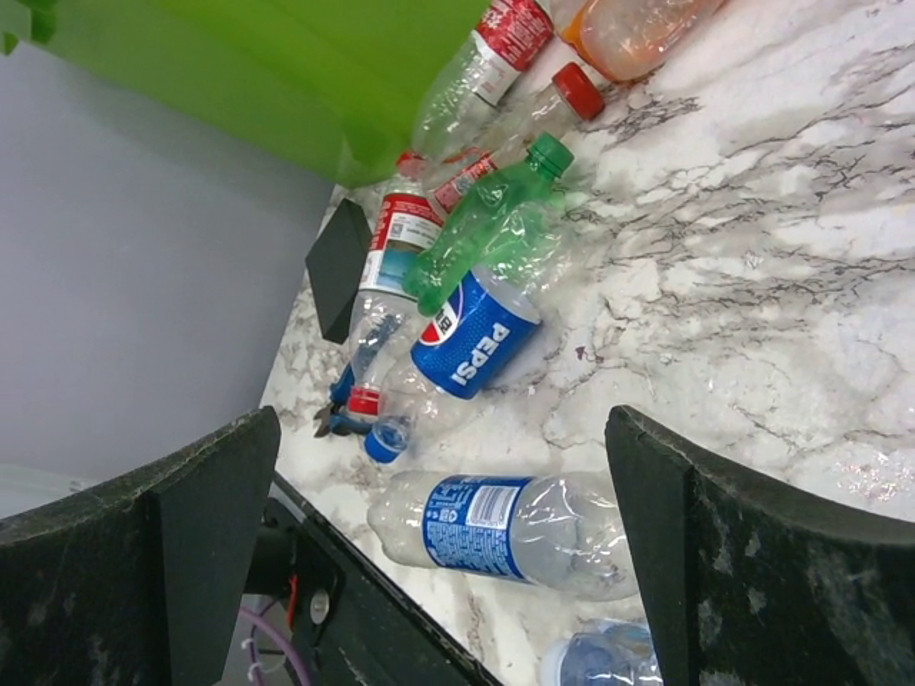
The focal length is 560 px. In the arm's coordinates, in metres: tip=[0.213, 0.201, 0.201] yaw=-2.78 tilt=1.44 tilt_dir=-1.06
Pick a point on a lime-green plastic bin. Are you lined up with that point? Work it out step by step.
Lime-green plastic bin: pixel (322, 82)
Spot straight below the gripper: (751, 517)
Error right in the image ≈ -0.202 m
Error up in the image ≈ 0.380 m
Image right, in the arm's axes = (cos(yaw), sin(yaw)) = (cos(-2.78), sin(-2.78)) = (-0.935, -0.354)
Image up, in the arm's axes = (-sin(yaw), cos(yaw)) = (0.354, -0.935)
Move = error right · image right + error up · image up = -0.202 · (-0.935, -0.354) + 0.380 · (0.354, -0.935) = (0.323, -0.284) m
Target = tip + move = (0.213, 0.201) + (0.323, -0.284) = (0.536, -0.083) m
Distance to move = √(0.323² + (-0.284)²) = 0.430 m
Lined up (within 0.02 m)? 0.430 ≥ 0.02, so no
